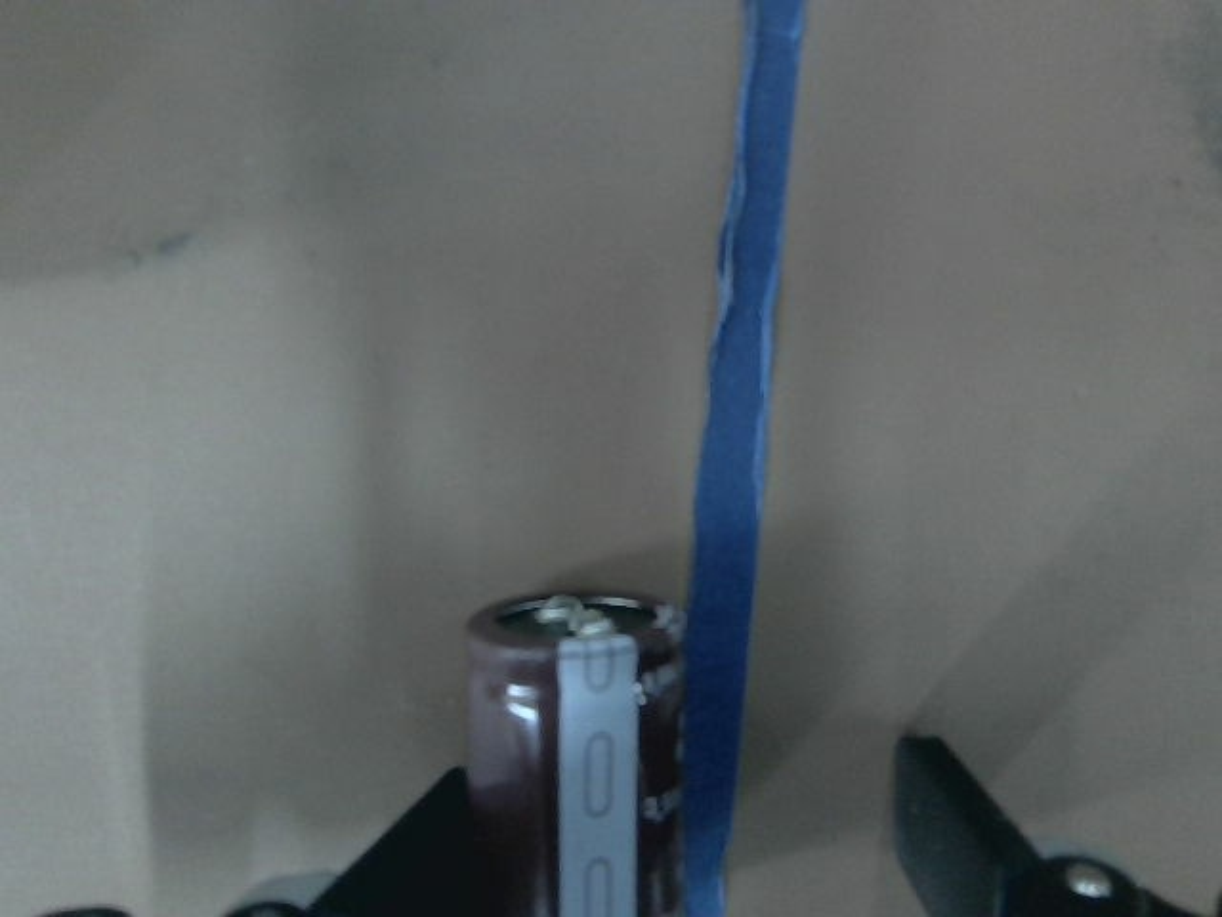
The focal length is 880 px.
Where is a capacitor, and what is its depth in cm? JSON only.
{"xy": [575, 746], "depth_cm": 11.0}
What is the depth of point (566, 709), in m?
0.109
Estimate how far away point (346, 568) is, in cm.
13.1
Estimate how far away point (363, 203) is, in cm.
12.7
